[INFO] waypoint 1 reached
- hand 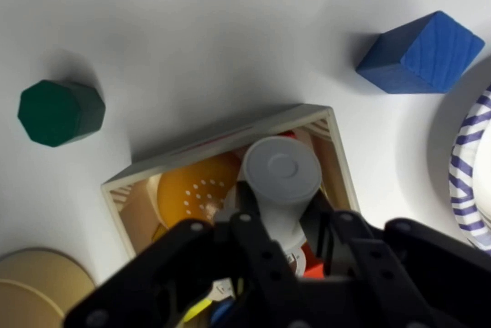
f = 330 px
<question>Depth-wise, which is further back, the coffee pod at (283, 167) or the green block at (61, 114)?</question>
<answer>The green block.</answer>
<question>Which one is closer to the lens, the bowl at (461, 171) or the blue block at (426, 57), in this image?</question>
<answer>The blue block.</answer>
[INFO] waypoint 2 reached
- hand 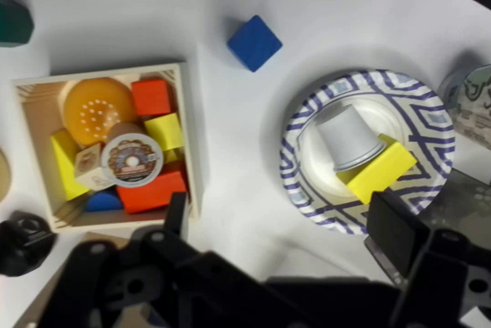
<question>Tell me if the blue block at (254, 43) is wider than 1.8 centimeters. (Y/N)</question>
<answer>Y.</answer>
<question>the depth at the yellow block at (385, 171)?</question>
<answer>About 30.2 centimeters.</answer>
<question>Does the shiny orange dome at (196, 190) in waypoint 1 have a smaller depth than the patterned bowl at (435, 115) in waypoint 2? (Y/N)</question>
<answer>Y.</answer>
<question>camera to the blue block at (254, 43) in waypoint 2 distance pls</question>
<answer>About 24.7 centimeters.</answer>
